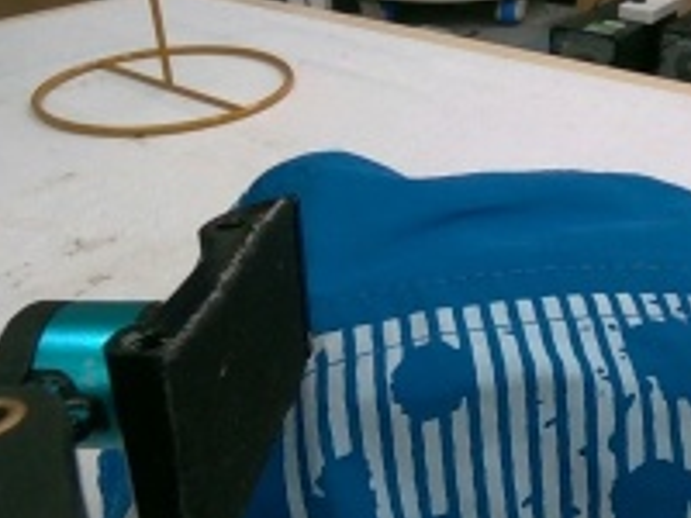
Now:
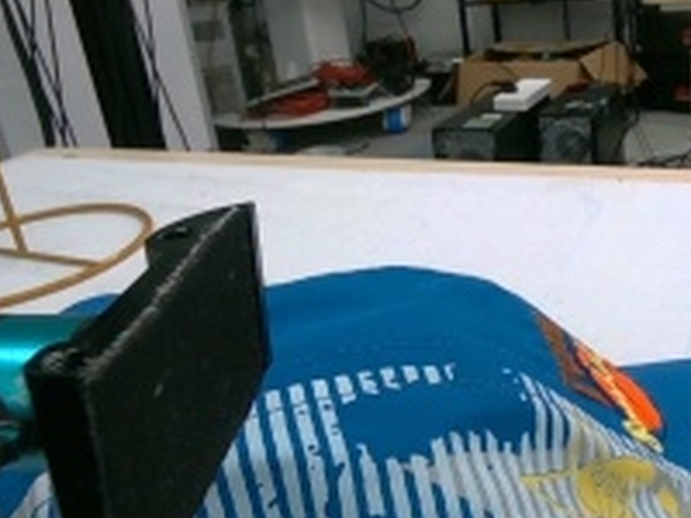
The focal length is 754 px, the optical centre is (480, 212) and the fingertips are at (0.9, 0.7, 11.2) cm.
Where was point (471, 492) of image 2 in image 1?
out of view
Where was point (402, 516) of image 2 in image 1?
out of view
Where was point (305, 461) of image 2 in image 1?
[593, 384]
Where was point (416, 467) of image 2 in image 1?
out of view
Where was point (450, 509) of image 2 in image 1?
out of view
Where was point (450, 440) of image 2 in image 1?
out of view
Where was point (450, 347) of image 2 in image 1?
out of view
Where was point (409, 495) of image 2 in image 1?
out of view
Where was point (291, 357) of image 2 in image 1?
[567, 263]
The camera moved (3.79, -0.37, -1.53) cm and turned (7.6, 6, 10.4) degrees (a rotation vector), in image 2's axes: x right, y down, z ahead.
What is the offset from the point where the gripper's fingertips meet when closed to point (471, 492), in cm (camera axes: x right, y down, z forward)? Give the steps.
Match in image 1: out of view, so can't triangulate
Depth by eye ≈ 12.3 cm
Right of the camera = (x − centre x) × depth ÷ focal length = (471 − 480) × 12.3 ÷ 754 = -0.1 cm
Down from the camera = (y − centre y) × depth ÷ focal length = (492 − 212) × 12.3 ÷ 754 = 4.6 cm
Offset = (right, down, depth) − fingertips = (-0.1, 4.6, 12.3) − (0.9, 0.7, 11.2) = (-1.0, 3.9, 1.1) cm
Would closing now pinch that exact spot? no
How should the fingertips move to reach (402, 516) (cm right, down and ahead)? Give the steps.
Match in image 1: out of view, so can't triangulate
Depth by eye ≈ 11.8 cm
Right of the camera = (x − centre x) × depth ÷ focal length = (402 − 480) × 11.8 ÷ 754 = -1.2 cm
Down from the camera = (y − centre y) × depth ÷ focal length = (516 − 212) × 11.8 ÷ 754 = 4.8 cm
Offset = (right, down, depth) − fingertips = (-1.2, 4.8, 11.8) − (0.9, 0.7, 11.2) = (-2.1, 4.1, 0.6) cm
Would closing now pinch that exact spot? no
